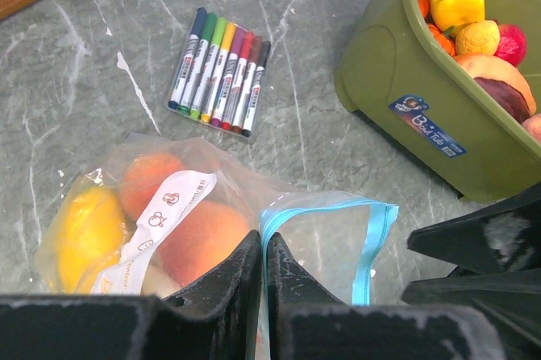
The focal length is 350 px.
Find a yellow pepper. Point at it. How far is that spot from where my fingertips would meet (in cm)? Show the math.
Where the fingertips would meet: pixel (264, 236), depth ≈ 14.9 cm
Yellow pepper: pixel (449, 18), depth ≈ 50.0 cm
Ahead = object depth - fingertip depth = 50.0 - 14.9 = 35.1 cm
Right of the fingertips ≈ 25.4 cm
Down from the fingertips ≈ -27.5 cm
Total distance = sqrt(ahead^2 + right^2 + down^2) = sqrt(35.1^2 + 25.4^2 + (-27.5)^2) = 51.3 cm
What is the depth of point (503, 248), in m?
0.22
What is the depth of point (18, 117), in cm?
31.2
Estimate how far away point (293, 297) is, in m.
0.08
